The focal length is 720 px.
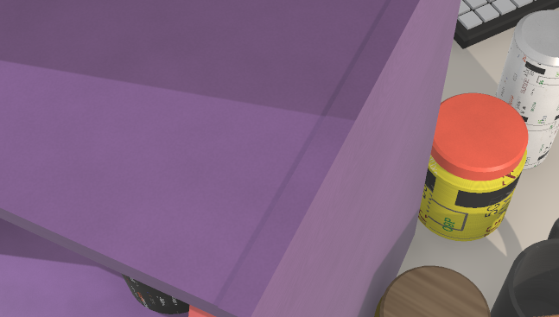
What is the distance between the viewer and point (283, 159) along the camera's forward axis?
0.228m

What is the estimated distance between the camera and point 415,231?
558 millimetres

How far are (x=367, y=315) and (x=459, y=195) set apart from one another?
10.9cm

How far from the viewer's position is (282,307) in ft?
0.757

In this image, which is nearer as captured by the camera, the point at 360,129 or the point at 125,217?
the point at 125,217

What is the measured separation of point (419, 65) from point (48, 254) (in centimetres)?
36.2

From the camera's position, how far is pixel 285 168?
8.89 inches

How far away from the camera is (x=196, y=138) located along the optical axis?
0.234m

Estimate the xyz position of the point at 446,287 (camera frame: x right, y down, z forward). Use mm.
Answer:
(100, 77, 434)

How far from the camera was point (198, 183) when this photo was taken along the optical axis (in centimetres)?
22.5

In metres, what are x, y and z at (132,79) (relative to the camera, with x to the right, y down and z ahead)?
(-0.051, -0.028, 0.251)

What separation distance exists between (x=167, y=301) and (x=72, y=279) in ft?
0.300

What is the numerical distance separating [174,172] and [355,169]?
6.9cm

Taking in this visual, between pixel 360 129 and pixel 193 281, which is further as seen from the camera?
pixel 360 129

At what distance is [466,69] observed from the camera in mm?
652

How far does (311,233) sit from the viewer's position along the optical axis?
23.2 centimetres
